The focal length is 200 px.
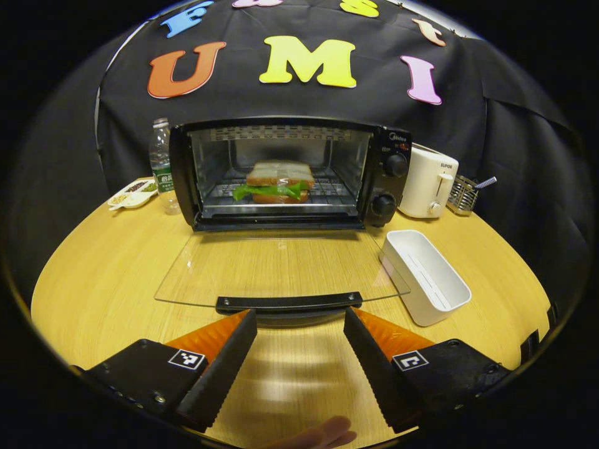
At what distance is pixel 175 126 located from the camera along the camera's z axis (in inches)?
7.33

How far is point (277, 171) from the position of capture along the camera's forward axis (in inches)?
11.87

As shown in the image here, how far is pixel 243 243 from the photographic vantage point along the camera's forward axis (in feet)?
0.929

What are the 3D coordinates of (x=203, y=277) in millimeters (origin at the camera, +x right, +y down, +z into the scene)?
(-122, 75, 222)

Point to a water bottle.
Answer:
(160, 161)

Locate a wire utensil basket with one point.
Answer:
[465, 195]

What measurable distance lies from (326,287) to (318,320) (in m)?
0.058

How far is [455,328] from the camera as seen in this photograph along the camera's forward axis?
15.2cm

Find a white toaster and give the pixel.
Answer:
(428, 181)

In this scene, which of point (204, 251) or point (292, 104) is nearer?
point (204, 251)

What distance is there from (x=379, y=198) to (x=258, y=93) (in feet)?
1.811

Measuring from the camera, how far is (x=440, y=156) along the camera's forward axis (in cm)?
28.3

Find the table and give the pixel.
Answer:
[107, 280]

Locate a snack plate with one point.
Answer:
(132, 193)

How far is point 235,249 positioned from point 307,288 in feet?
0.397

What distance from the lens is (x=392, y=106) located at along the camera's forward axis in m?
0.528

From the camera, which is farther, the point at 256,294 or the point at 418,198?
the point at 418,198

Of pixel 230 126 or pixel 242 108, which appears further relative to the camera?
pixel 242 108

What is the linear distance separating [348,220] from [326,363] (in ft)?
0.748

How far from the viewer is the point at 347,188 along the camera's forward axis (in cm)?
32.6

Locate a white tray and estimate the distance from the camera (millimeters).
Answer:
[427, 277], 224 millimeters

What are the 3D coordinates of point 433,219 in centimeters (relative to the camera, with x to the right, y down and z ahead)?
(29.9, -1.5, 37.2)

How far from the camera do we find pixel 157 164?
10.98 inches
